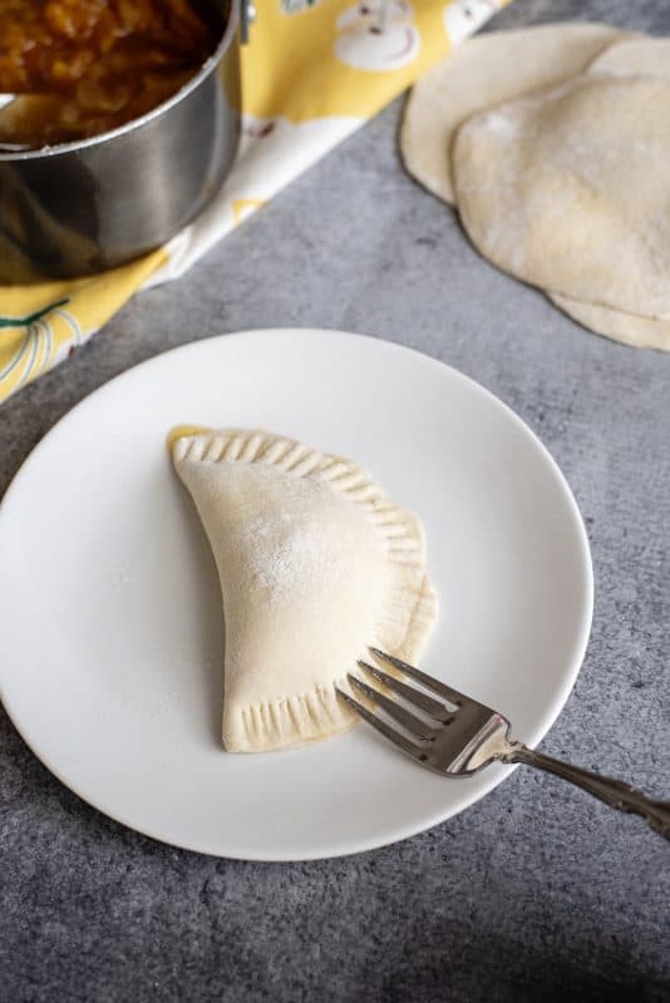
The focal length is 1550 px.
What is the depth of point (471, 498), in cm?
56.7
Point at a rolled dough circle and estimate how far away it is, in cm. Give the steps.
Location: (488, 88)
Edge pixels: (400, 148), (609, 25)
Apparent span = sqrt((609 - 400)^2 + (148 - 25)^2) = 243 px
Real span: about 10.9 cm
Distance = focal length * real span / apparent span = 1550 * 10.9 / 243 = 69.5 cm
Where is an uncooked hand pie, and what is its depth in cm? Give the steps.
Location: (301, 579)
Edge pixels: (271, 434), (331, 732)
Apparent span = sqrt((331 - 271)^2 + (732 - 434)^2) = 304 px
Real span: about 10.5 cm
Distance = focal length * real span / apparent span = 1550 * 10.5 / 304 = 53.5 cm
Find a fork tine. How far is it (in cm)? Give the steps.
Location: (422, 677)
Edge pixels: (370, 648), (468, 701)
Apparent span = sqrt((468 - 370)^2 + (701 - 648)^2) = 111 px
Real span: about 3.7 cm
Distance = focal length * real span / apparent span = 1550 * 3.7 / 111 = 51.7 cm
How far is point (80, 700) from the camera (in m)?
0.528
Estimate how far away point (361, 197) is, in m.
0.679
